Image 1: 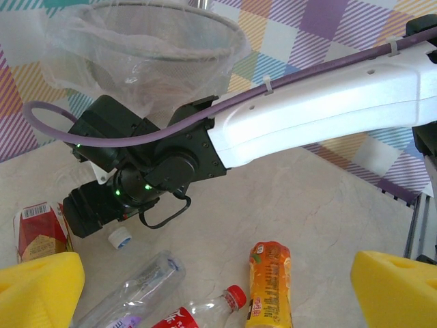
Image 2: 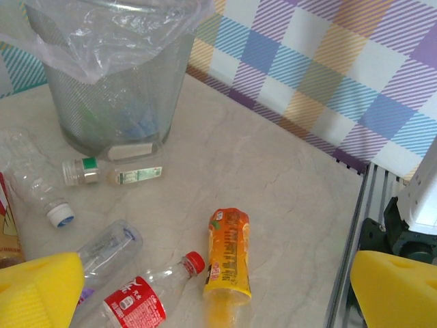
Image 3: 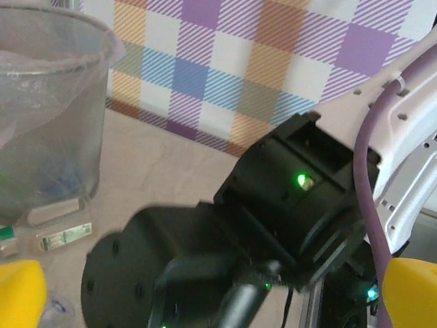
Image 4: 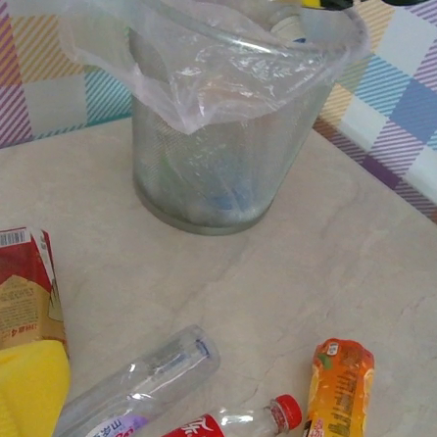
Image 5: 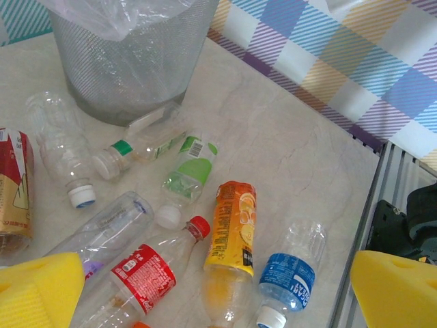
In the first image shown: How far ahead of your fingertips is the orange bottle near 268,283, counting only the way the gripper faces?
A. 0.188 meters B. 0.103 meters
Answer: A. 0.188 meters
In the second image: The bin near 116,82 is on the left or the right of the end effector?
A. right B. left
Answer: B. left
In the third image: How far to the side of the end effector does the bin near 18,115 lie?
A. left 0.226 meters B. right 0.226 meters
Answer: A. left 0.226 meters
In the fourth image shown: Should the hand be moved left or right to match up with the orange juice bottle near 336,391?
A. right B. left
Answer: A. right
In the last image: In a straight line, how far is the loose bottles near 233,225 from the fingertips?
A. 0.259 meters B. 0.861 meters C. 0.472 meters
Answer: A. 0.259 meters
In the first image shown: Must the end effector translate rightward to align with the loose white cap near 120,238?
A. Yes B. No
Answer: B. No
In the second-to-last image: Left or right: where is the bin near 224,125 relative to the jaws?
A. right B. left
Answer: B. left
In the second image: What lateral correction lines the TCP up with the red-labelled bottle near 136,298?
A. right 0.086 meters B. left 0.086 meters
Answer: B. left 0.086 meters
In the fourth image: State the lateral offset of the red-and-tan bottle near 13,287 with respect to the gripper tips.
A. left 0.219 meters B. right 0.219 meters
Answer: A. left 0.219 meters
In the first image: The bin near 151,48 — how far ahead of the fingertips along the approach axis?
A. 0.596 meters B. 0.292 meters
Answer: B. 0.292 meters
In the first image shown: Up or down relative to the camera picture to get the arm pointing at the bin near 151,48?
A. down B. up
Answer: B. up
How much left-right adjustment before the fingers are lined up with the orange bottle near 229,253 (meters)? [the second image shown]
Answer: Right 0.019 meters.
